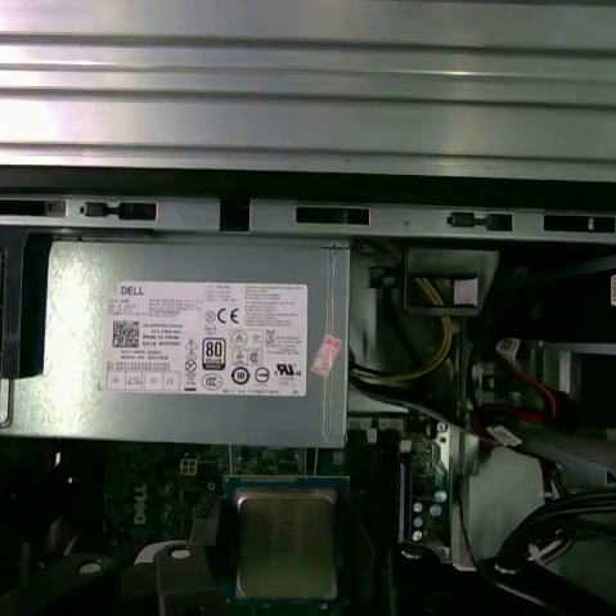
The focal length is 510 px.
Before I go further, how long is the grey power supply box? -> 11.4 cm
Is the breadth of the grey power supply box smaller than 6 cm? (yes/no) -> No
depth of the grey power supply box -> 19.6 cm
